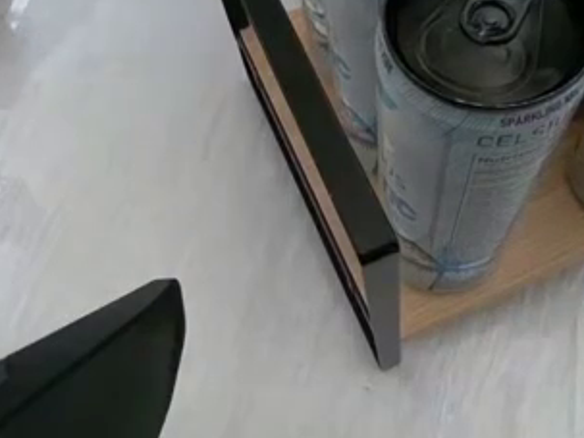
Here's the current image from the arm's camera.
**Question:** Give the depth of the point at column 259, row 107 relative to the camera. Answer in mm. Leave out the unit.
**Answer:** 394

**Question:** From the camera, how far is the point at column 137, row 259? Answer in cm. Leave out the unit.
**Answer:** 36.4

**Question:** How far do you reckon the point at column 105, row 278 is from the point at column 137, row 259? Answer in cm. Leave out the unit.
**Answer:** 2.1

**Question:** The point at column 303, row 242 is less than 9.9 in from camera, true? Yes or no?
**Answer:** no

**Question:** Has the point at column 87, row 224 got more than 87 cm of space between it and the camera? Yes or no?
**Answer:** no

